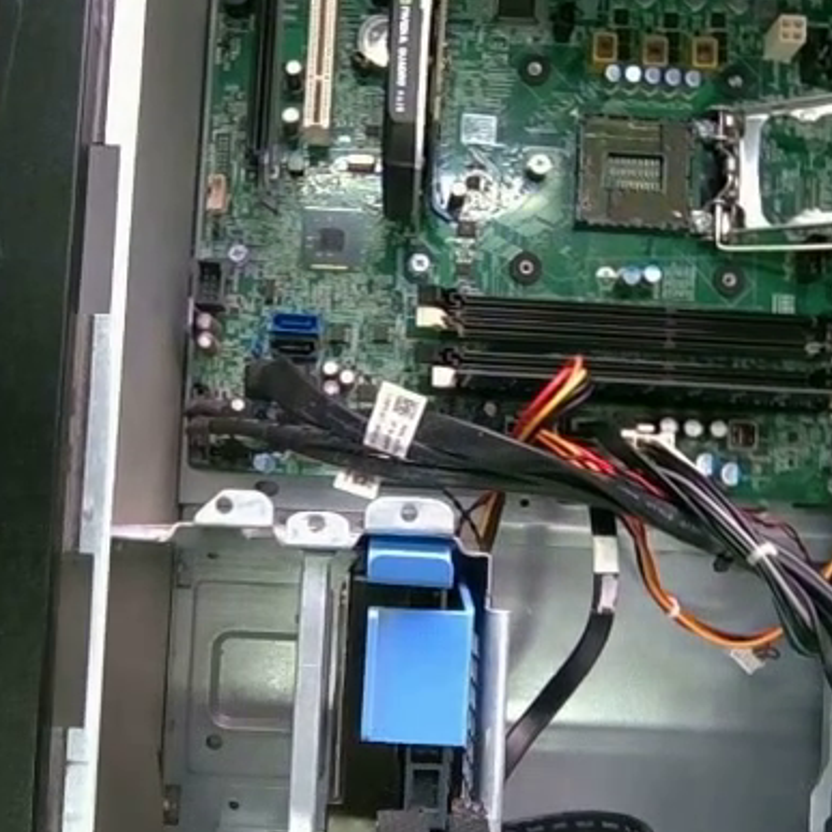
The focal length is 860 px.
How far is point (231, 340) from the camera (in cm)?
30.7
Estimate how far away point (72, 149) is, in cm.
15.2
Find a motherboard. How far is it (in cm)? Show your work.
Pixel: (467, 175)
Edges: (198, 229), (830, 237)
Apparent size = √((830 - 198)² + (237 - 229)²) = 632 px
True size ≈ 22.8 cm
Distance = focal length × true size / apparent size = 860 × 22.8 / 632 = 31.0 cm
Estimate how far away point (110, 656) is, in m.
0.24
